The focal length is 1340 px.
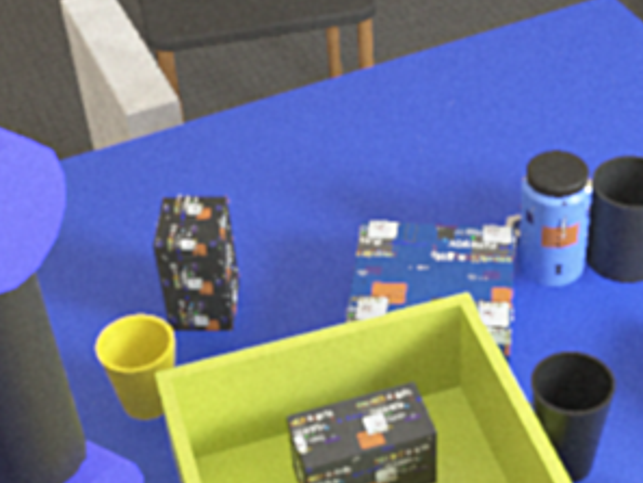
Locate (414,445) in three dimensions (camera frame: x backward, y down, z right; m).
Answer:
(-1.194, 0.182, 0.084)

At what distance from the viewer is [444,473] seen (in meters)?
1.252

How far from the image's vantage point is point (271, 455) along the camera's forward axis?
1282 millimetres

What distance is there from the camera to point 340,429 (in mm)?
1200

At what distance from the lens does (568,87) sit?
1693 millimetres

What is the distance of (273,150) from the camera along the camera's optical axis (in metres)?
1.634

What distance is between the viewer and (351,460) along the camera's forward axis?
1.182 meters

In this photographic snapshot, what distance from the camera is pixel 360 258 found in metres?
1.392

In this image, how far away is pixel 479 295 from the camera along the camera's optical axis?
1.341 metres

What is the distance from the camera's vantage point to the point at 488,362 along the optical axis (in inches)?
47.53
